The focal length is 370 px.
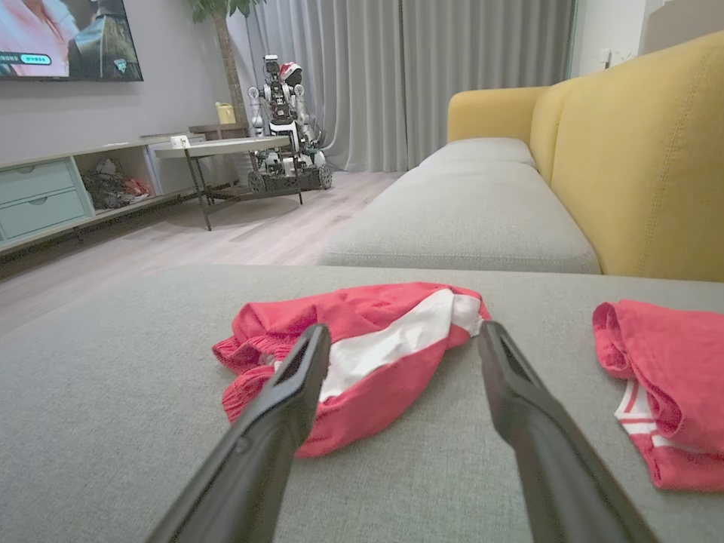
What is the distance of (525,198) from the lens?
3.038ft

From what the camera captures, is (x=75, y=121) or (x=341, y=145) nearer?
(x=75, y=121)

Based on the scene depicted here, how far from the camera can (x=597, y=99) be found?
879 mm

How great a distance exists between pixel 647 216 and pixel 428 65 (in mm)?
3573

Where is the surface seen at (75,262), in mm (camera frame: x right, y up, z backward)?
(-1468, 40, -2032)

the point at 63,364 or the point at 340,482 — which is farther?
the point at 63,364

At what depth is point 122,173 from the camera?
8.740 ft

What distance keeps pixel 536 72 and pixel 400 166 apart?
1.513m

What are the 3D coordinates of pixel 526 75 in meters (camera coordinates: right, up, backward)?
(1.480, 1.767, -3.353)

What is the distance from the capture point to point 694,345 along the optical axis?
24.9cm

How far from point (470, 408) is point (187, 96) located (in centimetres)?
370.9

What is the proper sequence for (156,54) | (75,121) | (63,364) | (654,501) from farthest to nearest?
(156,54) → (75,121) → (63,364) → (654,501)

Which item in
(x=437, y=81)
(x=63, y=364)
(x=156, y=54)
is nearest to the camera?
(x=63, y=364)

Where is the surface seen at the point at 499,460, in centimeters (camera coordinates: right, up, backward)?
(8.9, -12.3, -22.6)

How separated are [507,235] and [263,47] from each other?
4237 mm

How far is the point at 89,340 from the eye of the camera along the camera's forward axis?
0.442 m

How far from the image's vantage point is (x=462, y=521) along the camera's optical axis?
0.198 metres

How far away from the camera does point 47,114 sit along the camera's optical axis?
233.6cm

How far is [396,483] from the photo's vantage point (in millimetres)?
225

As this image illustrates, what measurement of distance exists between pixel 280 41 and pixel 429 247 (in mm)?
4107

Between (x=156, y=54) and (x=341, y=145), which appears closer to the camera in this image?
(x=156, y=54)

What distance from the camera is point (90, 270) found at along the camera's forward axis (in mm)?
1894

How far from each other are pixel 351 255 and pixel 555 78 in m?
3.493
